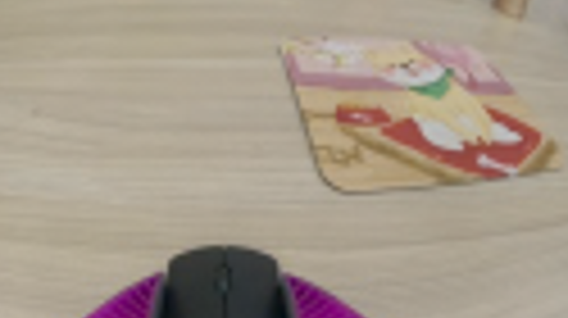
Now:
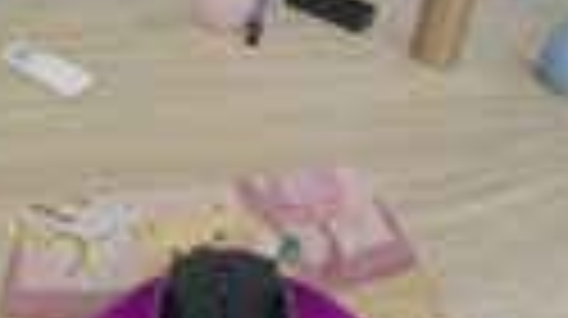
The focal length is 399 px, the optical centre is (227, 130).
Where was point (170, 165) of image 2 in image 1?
[369, 31]
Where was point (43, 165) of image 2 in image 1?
[284, 22]
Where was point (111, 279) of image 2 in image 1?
[358, 70]
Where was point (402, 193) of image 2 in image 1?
[500, 66]
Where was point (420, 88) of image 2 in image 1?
[502, 25]
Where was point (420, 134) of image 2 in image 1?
[505, 44]
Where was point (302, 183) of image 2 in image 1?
[446, 49]
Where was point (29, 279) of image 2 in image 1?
[305, 67]
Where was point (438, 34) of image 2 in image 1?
out of view
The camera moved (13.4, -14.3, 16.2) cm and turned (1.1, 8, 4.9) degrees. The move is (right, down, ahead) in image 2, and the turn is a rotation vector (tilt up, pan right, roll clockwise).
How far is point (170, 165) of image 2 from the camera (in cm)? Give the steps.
In image 1: (369, 31)
Lens distortion: too large to triangulate
Depth by eye ≈ 28.9 cm
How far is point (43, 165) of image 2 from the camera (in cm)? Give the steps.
In image 1: (284, 22)
Lens distortion: too large to triangulate
Depth by eye ≈ 28.2 cm
